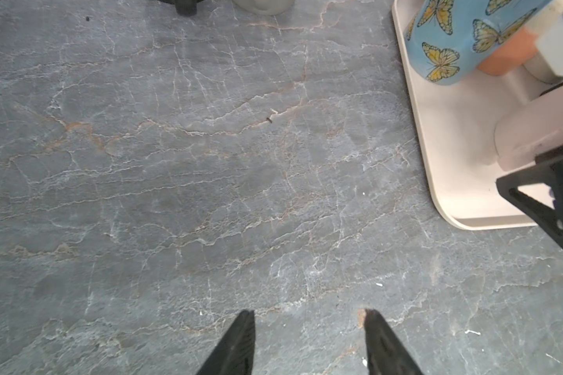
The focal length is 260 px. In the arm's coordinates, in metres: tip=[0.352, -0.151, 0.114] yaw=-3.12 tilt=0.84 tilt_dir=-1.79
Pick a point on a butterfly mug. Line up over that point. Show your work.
Butterfly mug: pixel (462, 10)
Spot straight below the gripper: (270, 298)
Gap right in the image ≈ 0.147 m
Gap up in the image ≈ 0.214 m
Image right, in the arm's axes = (cos(yaw), sin(yaw)) = (cos(-3.12), sin(-3.12)) = (-1.000, -0.022)
Image up, in the arm's axes = (-sin(yaw), cos(yaw)) = (0.022, -1.000)
Move = gap right · image right + gap up · image up = 0.147 · (-1.000, -0.022) + 0.214 · (0.022, -1.000) = (-0.142, -0.217) m
New position = tip + move = (0.352, -0.151) + (-0.142, -0.217) = (0.210, -0.368) m
Length of the move = √((-0.142)² + (-0.217)²) = 0.259 m
Already lined up (within 0.02 m)? 0.259 ≥ 0.02, so no
